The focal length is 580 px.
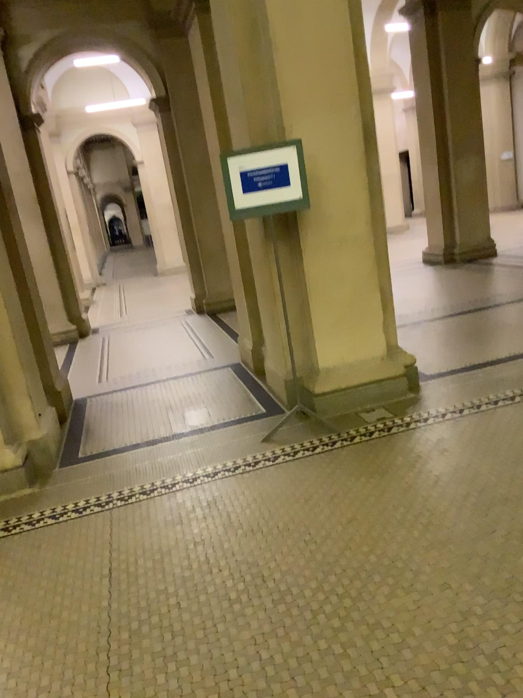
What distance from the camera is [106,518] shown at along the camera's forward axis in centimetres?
305

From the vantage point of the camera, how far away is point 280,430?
383 cm

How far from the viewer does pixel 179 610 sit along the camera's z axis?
7.33ft

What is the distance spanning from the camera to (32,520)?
3129 mm

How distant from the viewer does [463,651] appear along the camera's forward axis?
183 cm

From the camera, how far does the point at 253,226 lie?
387cm

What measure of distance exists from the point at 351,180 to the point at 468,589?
2.61m

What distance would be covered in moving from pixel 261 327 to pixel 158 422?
3.50 ft

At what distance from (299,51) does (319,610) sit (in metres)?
3.16

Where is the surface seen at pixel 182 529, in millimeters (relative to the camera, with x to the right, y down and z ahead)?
(-379, 915, 2818)

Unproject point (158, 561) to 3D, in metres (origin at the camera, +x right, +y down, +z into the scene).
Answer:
(-0.46, 0.98, 2.57)

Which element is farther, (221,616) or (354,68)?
(354,68)

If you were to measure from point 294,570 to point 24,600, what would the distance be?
1.16 m

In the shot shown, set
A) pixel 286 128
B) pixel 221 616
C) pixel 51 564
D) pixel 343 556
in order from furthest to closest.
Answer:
pixel 286 128 > pixel 51 564 > pixel 343 556 > pixel 221 616

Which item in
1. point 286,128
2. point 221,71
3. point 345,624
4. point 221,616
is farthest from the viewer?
point 221,71

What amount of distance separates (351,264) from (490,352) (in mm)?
1529

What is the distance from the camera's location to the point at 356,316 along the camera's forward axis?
404cm

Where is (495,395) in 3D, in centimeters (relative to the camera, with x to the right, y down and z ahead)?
(154, 35, 378)

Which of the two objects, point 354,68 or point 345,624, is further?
point 354,68

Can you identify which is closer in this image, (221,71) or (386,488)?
(386,488)

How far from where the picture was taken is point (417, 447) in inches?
129

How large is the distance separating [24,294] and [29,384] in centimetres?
84

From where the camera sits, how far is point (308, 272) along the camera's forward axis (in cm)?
388
